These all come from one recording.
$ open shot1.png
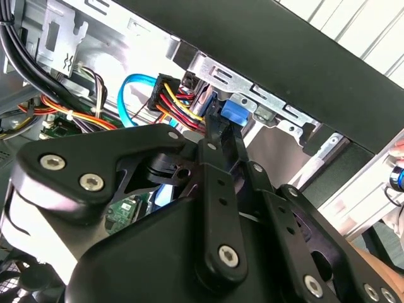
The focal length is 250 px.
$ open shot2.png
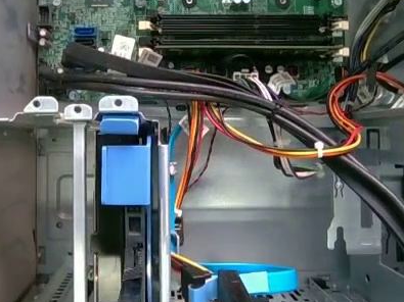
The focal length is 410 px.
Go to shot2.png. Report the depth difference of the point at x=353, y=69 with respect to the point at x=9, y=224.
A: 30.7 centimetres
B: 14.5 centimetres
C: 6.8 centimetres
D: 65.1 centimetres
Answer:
C
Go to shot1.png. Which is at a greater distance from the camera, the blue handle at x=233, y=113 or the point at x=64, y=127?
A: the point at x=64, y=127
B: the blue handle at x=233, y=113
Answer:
A
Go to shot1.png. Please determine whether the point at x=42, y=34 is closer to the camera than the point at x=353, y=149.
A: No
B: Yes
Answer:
A
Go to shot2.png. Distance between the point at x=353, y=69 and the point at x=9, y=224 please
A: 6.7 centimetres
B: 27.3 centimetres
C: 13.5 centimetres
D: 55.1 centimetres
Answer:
B
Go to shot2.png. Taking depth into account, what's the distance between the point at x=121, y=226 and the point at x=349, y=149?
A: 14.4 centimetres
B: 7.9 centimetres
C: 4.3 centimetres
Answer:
A
